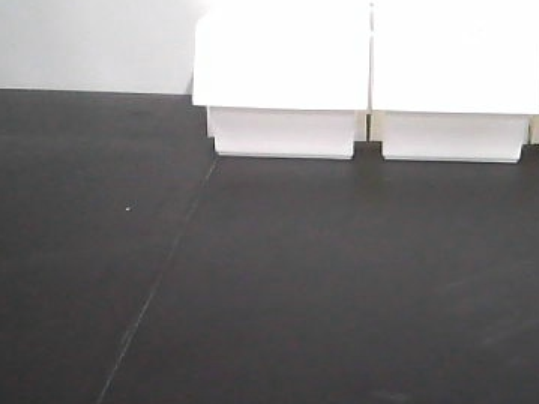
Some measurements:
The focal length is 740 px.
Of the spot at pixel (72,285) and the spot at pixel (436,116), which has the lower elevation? The spot at pixel (72,285) is lower.
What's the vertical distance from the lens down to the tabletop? It's 23.2 cm up.
